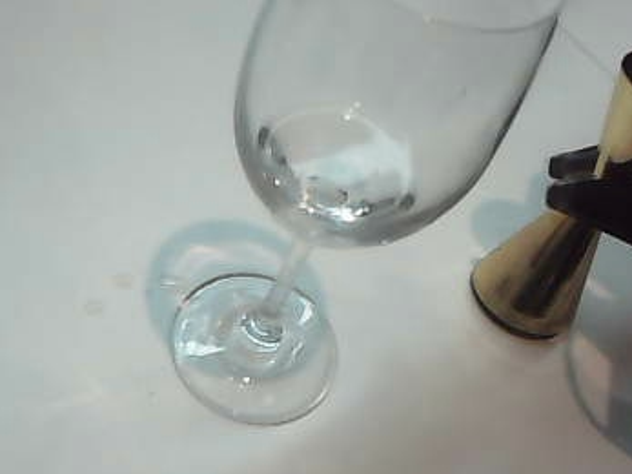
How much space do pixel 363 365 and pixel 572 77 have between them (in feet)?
0.88

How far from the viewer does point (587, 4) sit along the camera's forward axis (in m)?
0.60

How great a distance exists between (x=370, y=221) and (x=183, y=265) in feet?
0.53

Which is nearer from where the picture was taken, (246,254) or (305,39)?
(305,39)

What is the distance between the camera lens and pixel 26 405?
12.30 inches

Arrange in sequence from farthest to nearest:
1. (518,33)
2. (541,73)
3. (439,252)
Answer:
(541,73), (439,252), (518,33)

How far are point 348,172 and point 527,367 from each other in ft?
0.69

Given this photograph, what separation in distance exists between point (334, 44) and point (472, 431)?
220mm

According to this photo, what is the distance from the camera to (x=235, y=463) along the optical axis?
1.063 ft

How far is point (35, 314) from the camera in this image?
33.7cm

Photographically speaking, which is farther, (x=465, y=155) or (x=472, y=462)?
(x=472, y=462)

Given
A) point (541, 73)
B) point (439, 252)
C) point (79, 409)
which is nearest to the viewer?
point (79, 409)

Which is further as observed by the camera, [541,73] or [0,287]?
[541,73]

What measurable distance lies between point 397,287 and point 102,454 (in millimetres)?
164

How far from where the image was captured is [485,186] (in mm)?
461

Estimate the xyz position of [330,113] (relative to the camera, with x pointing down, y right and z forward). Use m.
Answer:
(-0.031, 0.003, 0.211)

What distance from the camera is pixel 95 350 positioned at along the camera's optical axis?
33.5 centimetres

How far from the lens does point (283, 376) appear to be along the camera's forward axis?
1.150ft

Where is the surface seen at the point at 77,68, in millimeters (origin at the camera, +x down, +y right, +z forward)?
(-88, -124, 429)

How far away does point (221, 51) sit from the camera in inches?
18.37

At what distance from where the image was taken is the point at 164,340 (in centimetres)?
34.8

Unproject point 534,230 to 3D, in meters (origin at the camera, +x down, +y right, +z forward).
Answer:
(-0.002, 0.099, 0.393)

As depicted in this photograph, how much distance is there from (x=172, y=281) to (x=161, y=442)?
0.254 ft
